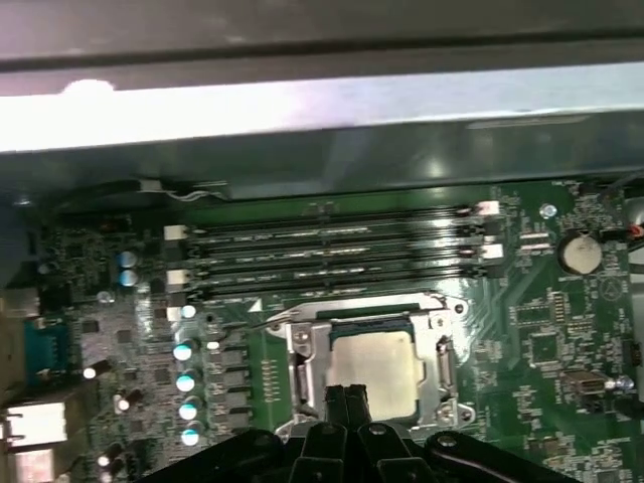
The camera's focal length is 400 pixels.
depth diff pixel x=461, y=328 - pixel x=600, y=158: 0.043 metres.
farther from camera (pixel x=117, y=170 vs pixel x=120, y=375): Pixel x=120, y=375.
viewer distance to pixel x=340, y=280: 0.203 metres.
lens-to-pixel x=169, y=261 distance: 0.185 metres.
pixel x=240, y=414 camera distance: 0.196 metres.
